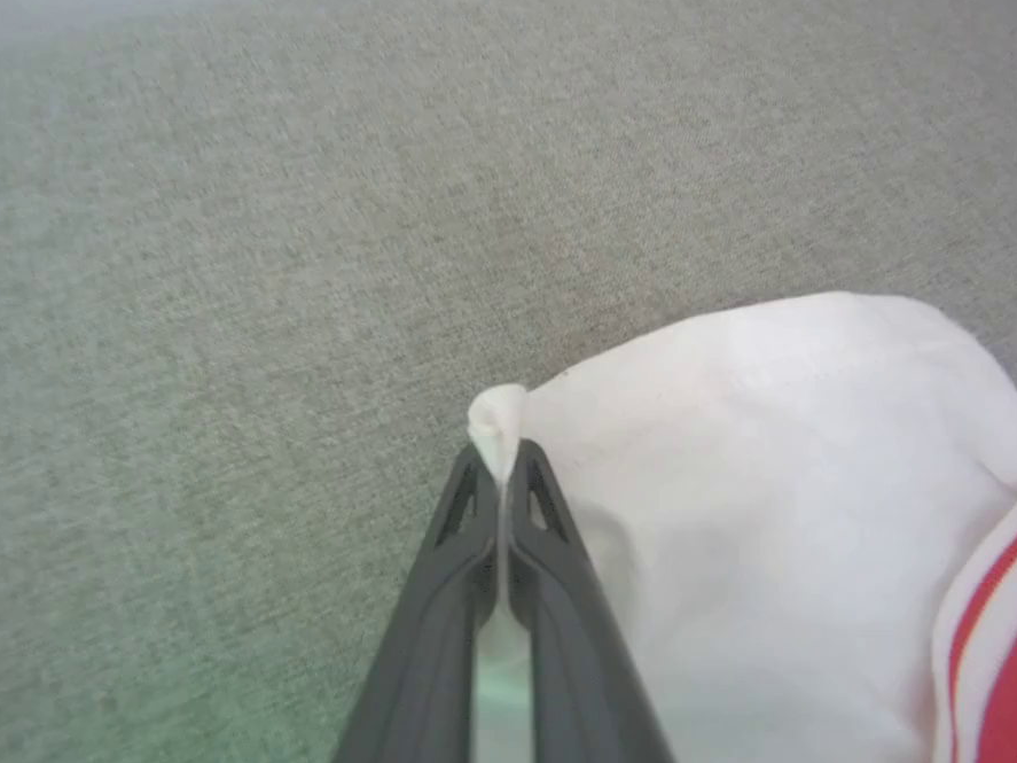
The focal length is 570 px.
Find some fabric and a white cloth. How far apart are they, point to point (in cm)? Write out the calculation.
Fabric: pixel (202, 231), depth: about 12.6 cm
White cloth: pixel (788, 443), depth: about 12.1 cm
Gap across the image: about 13.6 cm
Depth gap = 12.6 - 12.1 = 0.5 cm
Distance = sqrt(gap across the image^2 + depth gap^2) = sqrt(13.6^2 + 0.5^2) = 13.6 cm
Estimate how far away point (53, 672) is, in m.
0.09
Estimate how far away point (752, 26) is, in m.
0.18
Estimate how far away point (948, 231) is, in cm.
15.9
